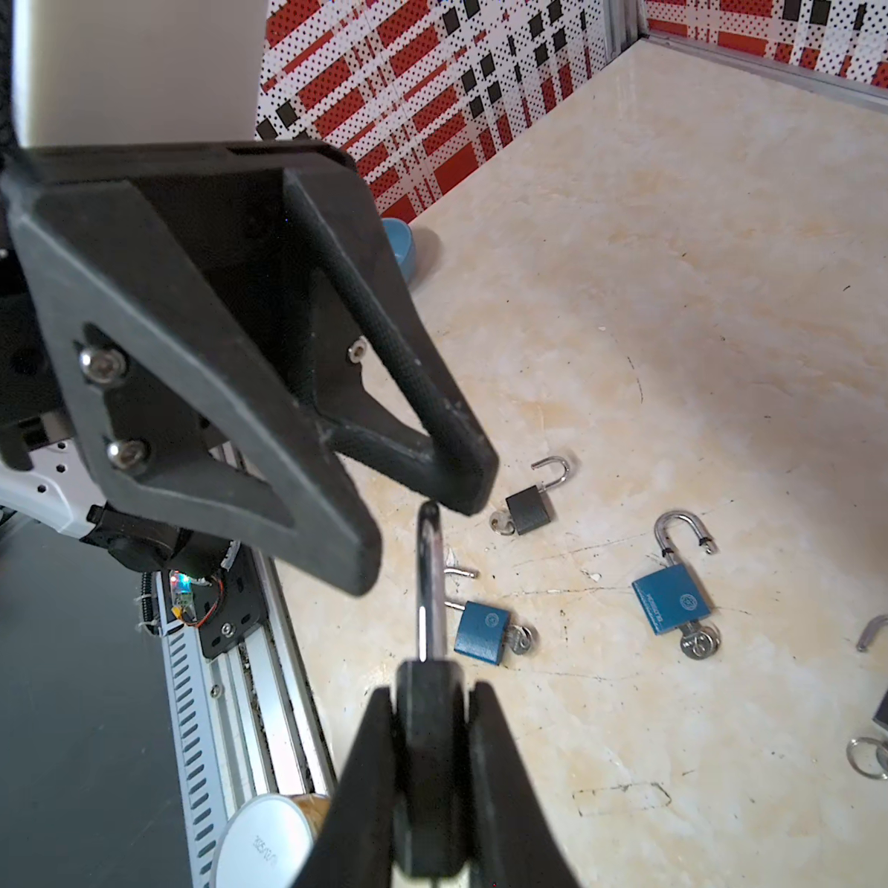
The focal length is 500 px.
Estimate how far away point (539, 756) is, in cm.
33.6
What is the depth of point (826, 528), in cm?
33.2
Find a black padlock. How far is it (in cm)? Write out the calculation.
Pixel: (428, 742)
Edge pixels: (396, 689), (463, 689)
Span in the image = 463 - 396 = 67 px
Real span ≈ 1.1 cm
Distance = focal length * real span / span in the image = 500 * 1.1 / 67 = 8.2 cm
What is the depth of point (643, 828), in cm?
29.9
